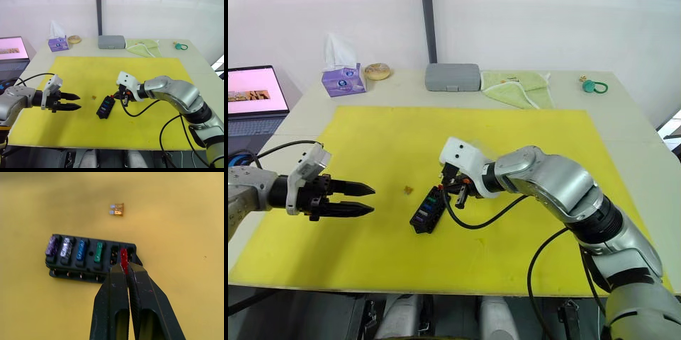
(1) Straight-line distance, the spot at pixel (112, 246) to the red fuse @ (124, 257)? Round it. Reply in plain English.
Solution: My estimate is 3 centimetres.
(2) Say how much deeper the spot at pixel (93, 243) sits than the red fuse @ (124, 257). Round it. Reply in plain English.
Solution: It's 3 centimetres farther away.
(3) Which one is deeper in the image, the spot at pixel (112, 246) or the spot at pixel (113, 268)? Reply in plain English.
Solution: The spot at pixel (112, 246), it's more distant.
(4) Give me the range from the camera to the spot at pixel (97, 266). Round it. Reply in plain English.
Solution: Its depth is about 13 centimetres.
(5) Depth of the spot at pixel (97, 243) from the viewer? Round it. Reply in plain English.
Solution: 14 centimetres.
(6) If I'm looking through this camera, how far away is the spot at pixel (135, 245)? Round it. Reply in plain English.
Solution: Close to 14 centimetres.
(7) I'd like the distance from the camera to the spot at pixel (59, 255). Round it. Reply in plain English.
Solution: Estimated at 14 centimetres.
